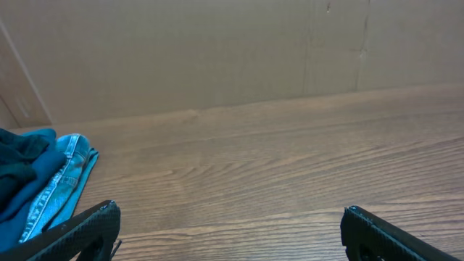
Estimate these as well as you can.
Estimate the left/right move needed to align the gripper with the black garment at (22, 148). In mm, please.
left 289 millimetres

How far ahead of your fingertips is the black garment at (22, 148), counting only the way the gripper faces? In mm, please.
205 millimetres

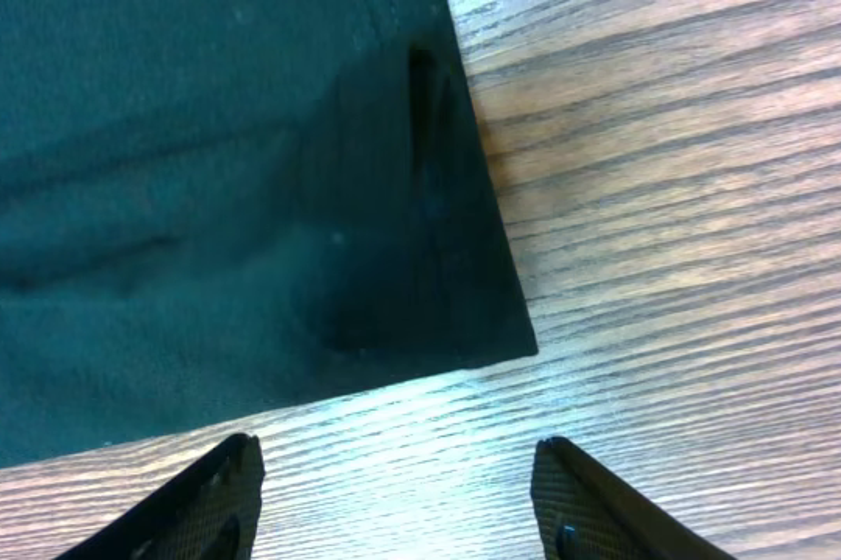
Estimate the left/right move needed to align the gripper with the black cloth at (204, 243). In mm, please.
left 54 millimetres

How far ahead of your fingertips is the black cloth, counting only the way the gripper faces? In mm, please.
61 millimetres

